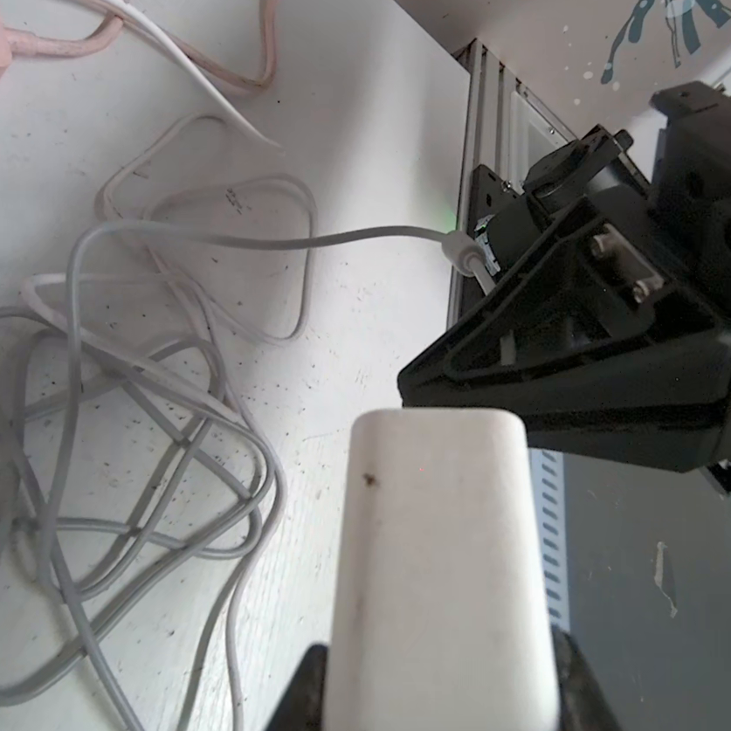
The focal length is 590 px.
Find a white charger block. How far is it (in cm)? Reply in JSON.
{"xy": [439, 723], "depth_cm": 7.1}
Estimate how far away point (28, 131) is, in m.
0.295
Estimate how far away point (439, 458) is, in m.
0.094
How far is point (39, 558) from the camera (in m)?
0.229
